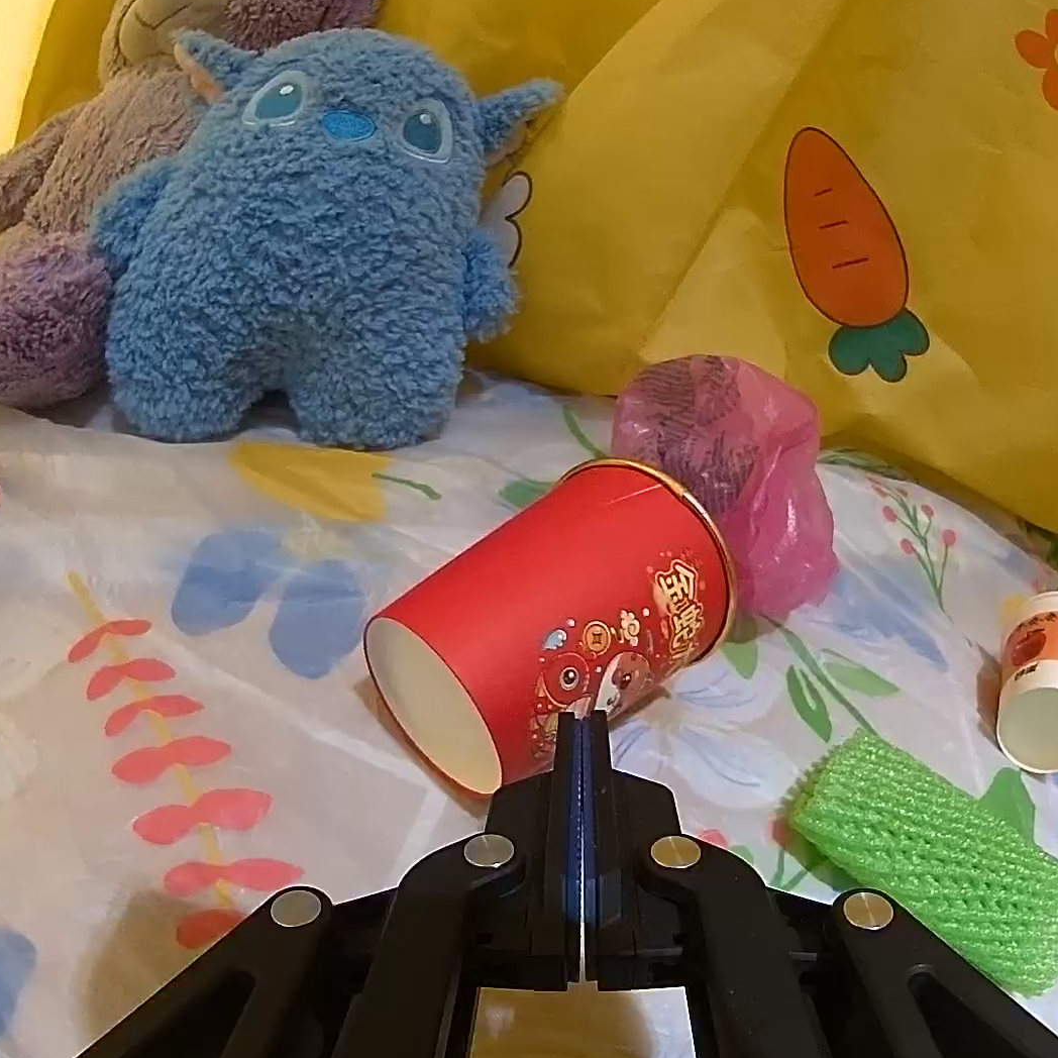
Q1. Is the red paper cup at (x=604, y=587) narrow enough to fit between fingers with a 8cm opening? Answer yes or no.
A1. yes

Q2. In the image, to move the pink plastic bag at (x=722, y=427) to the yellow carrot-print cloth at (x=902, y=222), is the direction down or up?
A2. up

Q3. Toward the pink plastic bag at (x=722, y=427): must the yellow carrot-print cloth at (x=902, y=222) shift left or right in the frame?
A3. left

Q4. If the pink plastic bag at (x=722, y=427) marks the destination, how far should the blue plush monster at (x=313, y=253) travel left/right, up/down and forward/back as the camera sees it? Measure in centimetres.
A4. 15.2 to the right, 7.2 down and 0.9 forward

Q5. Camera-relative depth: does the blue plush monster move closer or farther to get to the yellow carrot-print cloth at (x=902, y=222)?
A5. farther

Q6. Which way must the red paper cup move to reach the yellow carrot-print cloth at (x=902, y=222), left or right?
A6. right

